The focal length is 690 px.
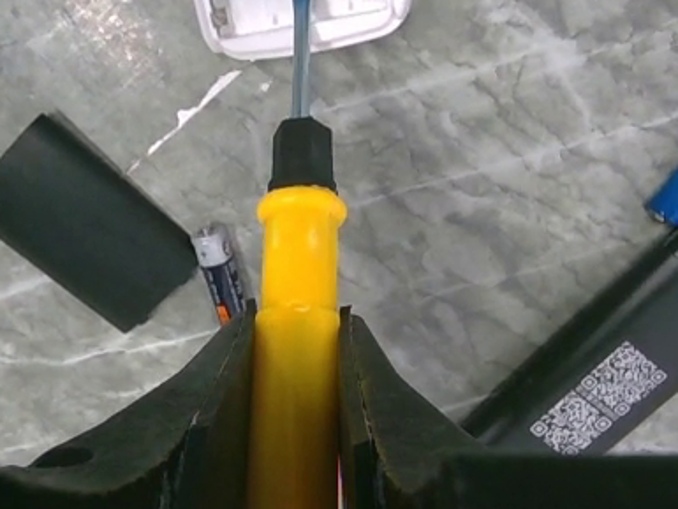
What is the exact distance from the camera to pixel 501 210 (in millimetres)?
206

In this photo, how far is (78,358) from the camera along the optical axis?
0.739 ft

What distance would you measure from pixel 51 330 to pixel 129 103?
0.080 metres

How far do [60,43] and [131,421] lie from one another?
138mm

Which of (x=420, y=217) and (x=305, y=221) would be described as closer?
(x=305, y=221)

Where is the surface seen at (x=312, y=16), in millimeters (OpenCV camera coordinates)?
(-7, -61, 177)

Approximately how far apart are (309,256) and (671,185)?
119 millimetres

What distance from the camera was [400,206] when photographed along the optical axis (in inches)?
8.09

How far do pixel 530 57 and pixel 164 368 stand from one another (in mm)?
148

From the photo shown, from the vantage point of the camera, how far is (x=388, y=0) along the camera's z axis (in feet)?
0.562

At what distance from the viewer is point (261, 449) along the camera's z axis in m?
0.121

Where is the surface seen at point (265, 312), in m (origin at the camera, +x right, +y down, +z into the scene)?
(-0.014, 0.011, 0.132)

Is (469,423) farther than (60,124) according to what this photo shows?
Yes

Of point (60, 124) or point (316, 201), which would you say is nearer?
point (316, 201)

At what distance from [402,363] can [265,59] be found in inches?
4.11

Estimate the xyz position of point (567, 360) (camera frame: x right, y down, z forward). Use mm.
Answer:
(69, 32, 210)

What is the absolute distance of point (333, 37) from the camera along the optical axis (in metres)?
0.180

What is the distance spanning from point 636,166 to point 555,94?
33mm

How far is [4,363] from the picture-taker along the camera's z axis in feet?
0.743

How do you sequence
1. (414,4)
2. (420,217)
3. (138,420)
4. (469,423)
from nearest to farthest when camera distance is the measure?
(138,420) < (414,4) < (420,217) < (469,423)

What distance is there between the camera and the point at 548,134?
197mm

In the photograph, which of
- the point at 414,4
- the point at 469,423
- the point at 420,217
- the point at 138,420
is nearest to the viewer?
the point at 138,420

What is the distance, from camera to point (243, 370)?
4.85 inches
